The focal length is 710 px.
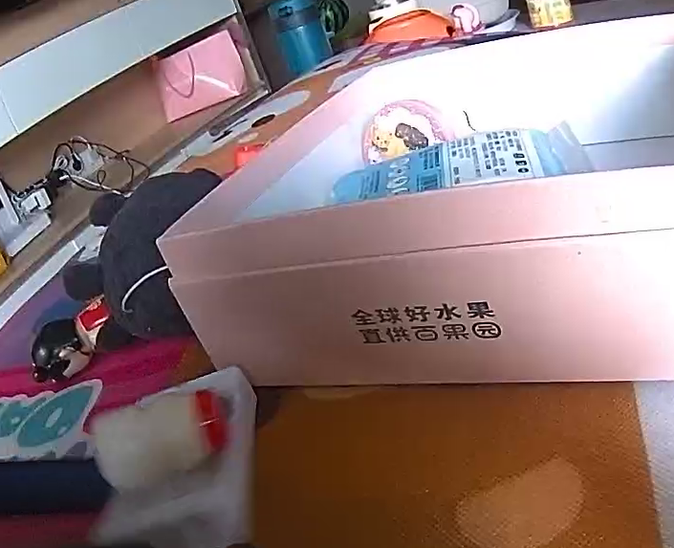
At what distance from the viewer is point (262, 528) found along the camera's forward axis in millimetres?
209

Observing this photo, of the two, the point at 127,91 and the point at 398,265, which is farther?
the point at 127,91

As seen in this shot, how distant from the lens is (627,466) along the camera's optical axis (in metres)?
0.173

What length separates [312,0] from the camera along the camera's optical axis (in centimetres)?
94.8

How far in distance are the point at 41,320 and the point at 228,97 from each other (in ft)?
7.492

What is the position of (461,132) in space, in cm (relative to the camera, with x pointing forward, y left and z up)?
(38.1, -6.5, 7.8)

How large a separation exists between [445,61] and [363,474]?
242 millimetres

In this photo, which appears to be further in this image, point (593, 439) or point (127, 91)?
point (127, 91)

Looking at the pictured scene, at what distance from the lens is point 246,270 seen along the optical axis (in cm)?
24.6

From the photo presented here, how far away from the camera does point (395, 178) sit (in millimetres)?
286

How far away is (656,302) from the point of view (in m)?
0.181

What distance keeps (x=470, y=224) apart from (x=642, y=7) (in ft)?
4.014

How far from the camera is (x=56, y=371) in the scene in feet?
1.157

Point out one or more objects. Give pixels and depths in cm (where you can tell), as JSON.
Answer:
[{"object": "charger", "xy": [149, 440]}, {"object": "play mat", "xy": [468, 501], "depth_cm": 18.6}]

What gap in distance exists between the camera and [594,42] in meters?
0.329

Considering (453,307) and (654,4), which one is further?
(654,4)

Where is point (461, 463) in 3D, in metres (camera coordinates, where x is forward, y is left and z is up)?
(0.200, -0.036, -0.055)

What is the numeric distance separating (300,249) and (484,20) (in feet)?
3.691
